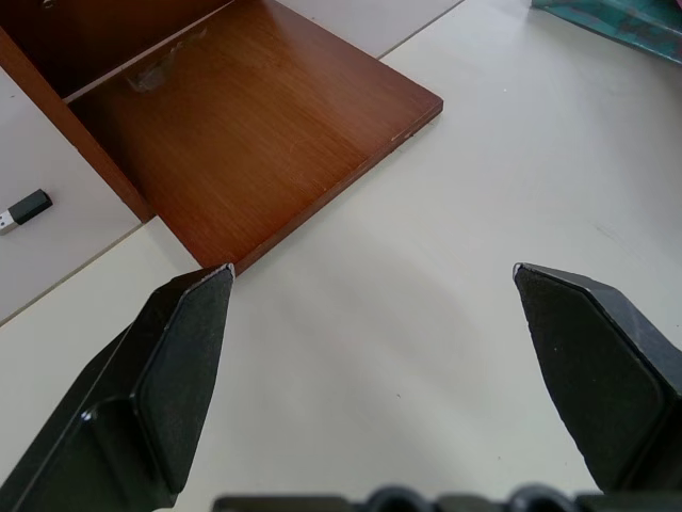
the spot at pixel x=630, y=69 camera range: 25.5 centimeters
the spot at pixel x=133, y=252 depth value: 23.4 centimeters
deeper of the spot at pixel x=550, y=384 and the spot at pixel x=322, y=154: the spot at pixel x=322, y=154
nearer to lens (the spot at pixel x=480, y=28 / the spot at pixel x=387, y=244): the spot at pixel x=387, y=244
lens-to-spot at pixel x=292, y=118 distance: 25.7 centimeters
